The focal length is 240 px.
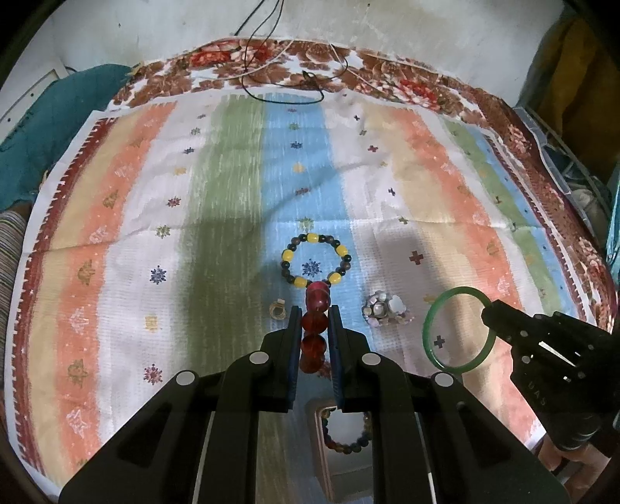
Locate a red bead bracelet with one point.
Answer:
[315, 326]

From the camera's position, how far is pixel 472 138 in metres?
0.55

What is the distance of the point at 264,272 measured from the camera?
265 millimetres

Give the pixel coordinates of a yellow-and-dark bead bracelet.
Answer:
[316, 260]

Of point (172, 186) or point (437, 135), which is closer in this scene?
point (172, 186)

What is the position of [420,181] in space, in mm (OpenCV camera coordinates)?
(191, -133, 382)

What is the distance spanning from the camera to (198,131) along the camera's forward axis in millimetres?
367

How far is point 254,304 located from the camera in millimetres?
246

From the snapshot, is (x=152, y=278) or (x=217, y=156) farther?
(x=217, y=156)

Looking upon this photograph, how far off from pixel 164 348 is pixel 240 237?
0.16 metres

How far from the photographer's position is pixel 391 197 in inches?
13.60

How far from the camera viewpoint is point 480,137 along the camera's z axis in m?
0.58

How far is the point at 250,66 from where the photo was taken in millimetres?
515

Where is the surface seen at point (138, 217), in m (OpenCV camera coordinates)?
(-0.248, -0.055, 0.268)

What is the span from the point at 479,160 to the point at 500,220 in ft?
0.71

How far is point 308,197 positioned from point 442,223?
0.22m

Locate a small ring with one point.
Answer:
(278, 310)

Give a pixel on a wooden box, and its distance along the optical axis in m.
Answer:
(329, 438), 0.186 m

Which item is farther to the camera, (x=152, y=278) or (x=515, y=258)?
(x=515, y=258)

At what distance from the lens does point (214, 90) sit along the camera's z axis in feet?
1.49

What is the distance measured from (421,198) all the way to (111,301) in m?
0.47
